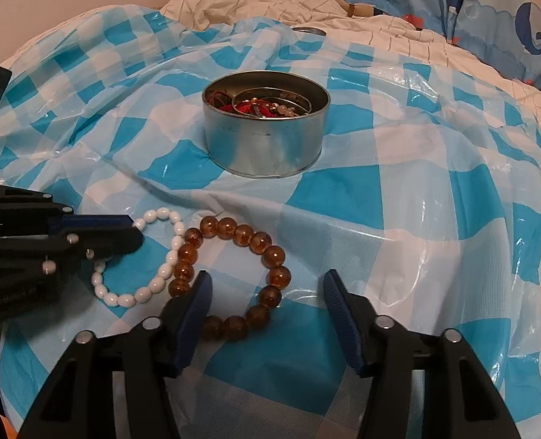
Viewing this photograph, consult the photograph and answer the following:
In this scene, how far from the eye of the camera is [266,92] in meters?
0.199

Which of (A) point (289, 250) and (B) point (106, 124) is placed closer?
(A) point (289, 250)

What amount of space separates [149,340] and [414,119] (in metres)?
0.243

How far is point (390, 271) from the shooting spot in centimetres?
11.3

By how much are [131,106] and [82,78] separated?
18.8 centimetres

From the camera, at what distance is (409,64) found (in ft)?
0.930

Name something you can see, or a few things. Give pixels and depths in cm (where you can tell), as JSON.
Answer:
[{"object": "blue-and-white checked plastic sheet", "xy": [405, 229], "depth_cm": 11.8}, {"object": "white quilt", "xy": [267, 4]}, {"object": "amber bead bracelet", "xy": [235, 272]}]

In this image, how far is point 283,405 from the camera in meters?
0.074

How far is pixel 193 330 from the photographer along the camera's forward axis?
0.082 metres

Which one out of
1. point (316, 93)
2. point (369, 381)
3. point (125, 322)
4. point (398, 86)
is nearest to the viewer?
point (369, 381)

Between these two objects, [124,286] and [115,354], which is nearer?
[115,354]

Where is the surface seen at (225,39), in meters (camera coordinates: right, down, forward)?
(-0.089, -0.361, 0.384)

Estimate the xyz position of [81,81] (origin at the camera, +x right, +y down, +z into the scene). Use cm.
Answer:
(-31.2, -22.8, 25.9)

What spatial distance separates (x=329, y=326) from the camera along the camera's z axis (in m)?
0.104

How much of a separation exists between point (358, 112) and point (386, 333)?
0.699 feet

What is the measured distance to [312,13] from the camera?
0.594 meters

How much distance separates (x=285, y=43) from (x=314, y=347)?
0.447 m

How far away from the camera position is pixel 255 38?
304mm
